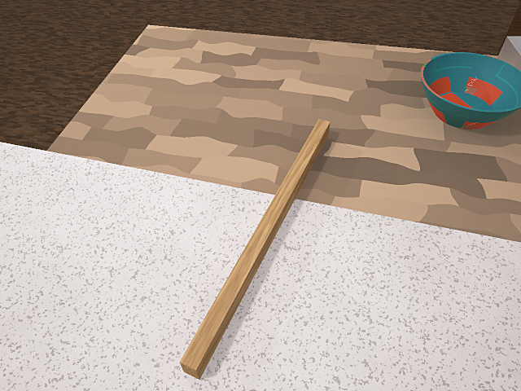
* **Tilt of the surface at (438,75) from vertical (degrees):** 31
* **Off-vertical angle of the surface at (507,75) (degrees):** 26
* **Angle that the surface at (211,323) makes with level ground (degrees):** 0
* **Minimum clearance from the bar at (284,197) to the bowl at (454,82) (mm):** 94
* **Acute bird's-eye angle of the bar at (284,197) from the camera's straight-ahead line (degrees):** 26
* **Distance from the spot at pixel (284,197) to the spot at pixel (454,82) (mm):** 241
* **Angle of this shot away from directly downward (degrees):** 41
